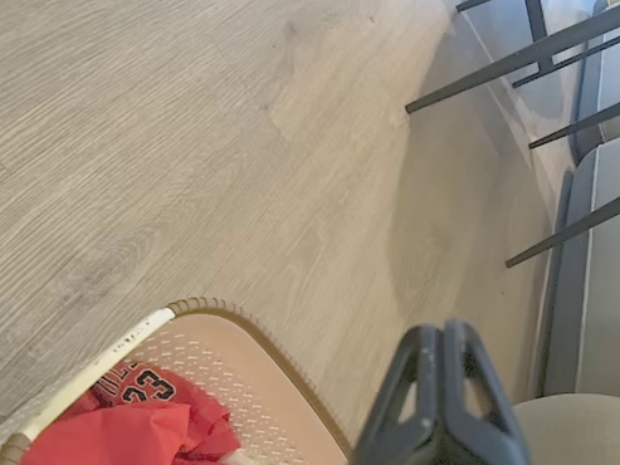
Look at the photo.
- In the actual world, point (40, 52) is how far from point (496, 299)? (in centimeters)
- The distance is about 81.1 centimeters.
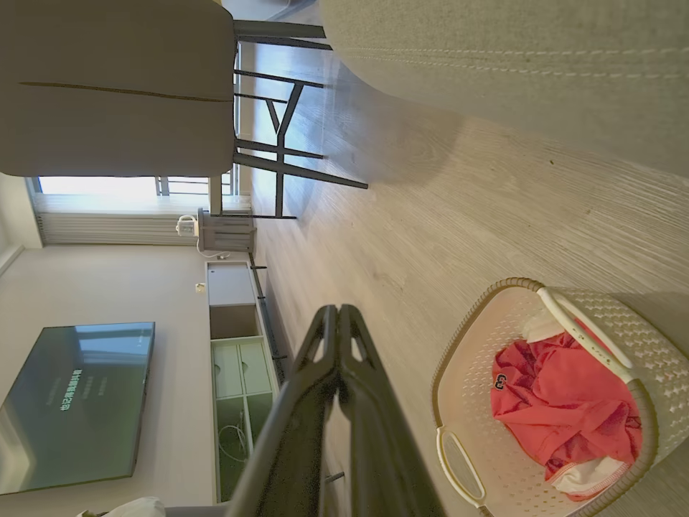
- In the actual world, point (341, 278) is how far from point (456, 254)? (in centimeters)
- The distance is about 66.7 centimeters.
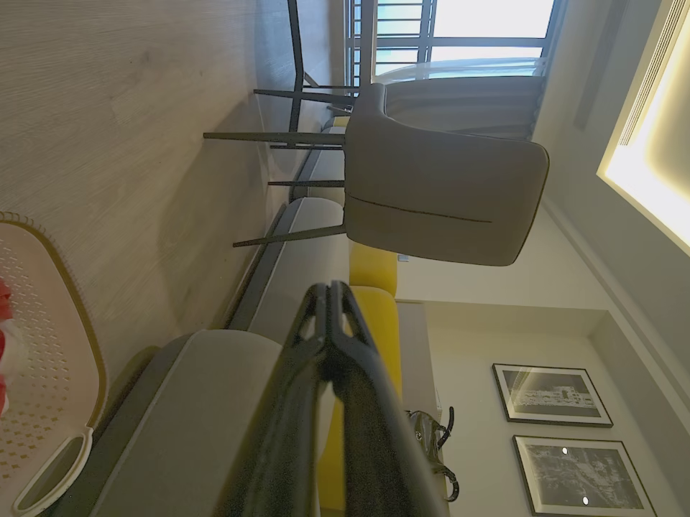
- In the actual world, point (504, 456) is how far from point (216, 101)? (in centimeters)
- The distance is about 239.5 centimeters.
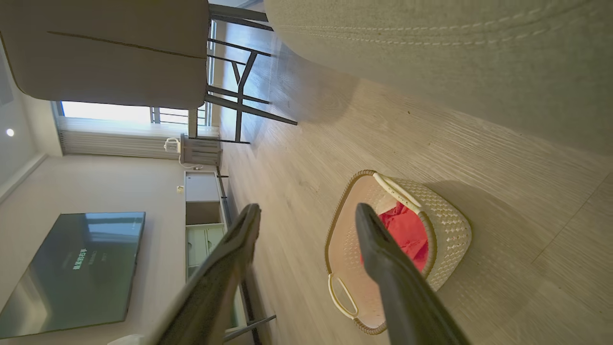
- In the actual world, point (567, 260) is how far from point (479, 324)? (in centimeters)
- The distance is about 17.4 centimeters.
